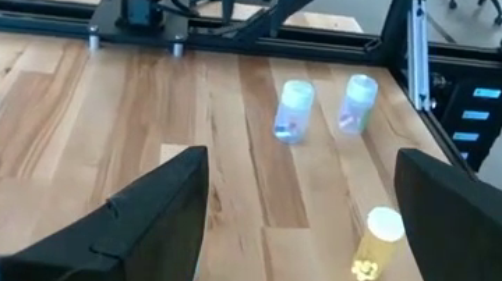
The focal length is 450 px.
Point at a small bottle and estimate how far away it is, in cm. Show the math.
Pixel: (299, 92)
Endpoints: (286, 142), (300, 81)
Apparent size = sqrt((300 - 286)^2 + (142 - 81)^2) = 63 px
Physical size ≈ 6.8 cm
Distance from the camera = focal length * physical size / apparent size = 450 * 6.8 / 63 = 48.6 cm
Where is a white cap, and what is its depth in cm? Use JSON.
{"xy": [385, 220], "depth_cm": 32.8}
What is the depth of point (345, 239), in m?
0.385
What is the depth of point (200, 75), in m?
0.565
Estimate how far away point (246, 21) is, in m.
0.631
